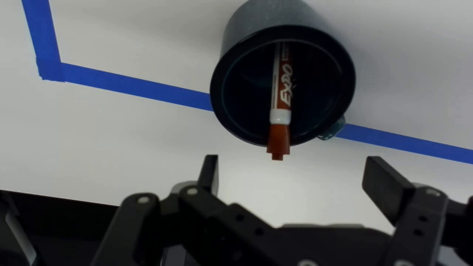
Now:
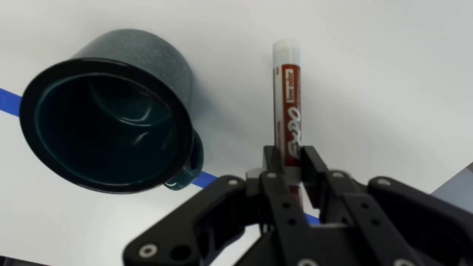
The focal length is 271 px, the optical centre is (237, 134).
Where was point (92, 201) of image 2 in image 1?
[237, 163]
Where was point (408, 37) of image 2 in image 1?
out of view
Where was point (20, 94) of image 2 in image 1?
[174, 85]
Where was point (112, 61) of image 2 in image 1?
[275, 32]
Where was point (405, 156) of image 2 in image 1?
out of view
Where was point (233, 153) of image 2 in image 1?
[363, 96]
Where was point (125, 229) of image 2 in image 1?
[266, 184]
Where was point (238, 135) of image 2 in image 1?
[367, 77]
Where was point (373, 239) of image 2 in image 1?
on the gripper
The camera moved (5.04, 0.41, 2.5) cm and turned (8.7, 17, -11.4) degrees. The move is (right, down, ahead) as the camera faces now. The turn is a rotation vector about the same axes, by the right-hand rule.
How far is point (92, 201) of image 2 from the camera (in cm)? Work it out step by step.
Same point in image 1: (237, 163)
Lens distortion: small
Without the rotation = (237, 163) rotated by (-8.7, -17, 11.4) degrees = (143, 199)
Parallax in x = 143 − 92 = 51 px
Pixels from centre = 143 − 237 = -94 px
Depth = (focal length × move right − pixels from centre × move ahead) ÷ parallax = (271 × 5.04 − (-94) × 2.5) ÷ 51 = (1365.84 − (-235)) ÷ 51 = 1600.84 ÷ 51 = 31.4 cm
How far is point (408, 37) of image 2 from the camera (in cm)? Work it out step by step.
Same point in image 1: out of view, so can't triangulate
Estimated depth ≈ 24.9 cm
